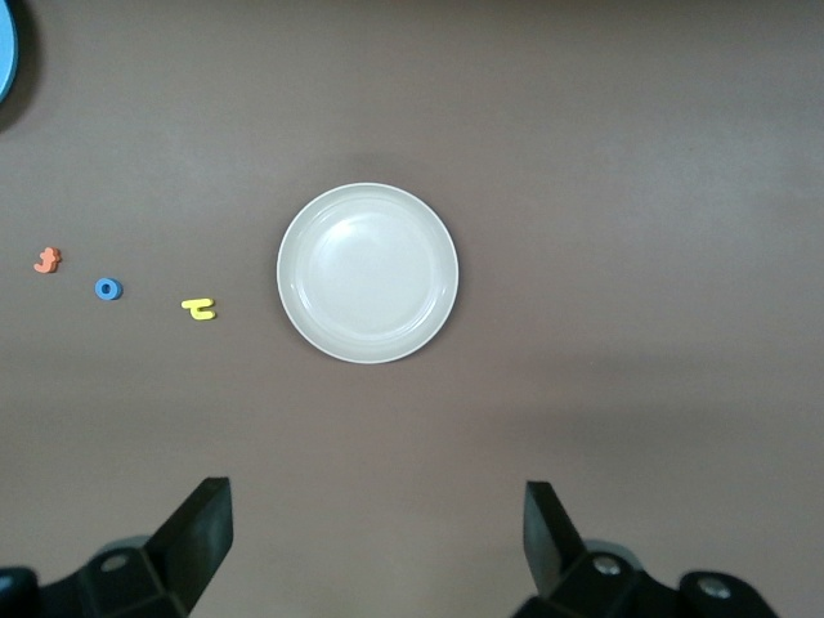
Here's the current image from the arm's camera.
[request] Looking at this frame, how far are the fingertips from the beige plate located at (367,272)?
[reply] 0.417 metres from the fingertips.
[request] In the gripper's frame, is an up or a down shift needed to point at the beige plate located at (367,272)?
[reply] It's up.
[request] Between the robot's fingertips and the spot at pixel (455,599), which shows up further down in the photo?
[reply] In the photo, the spot at pixel (455,599) appears further down.
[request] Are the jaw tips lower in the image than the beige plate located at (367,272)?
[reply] Yes.
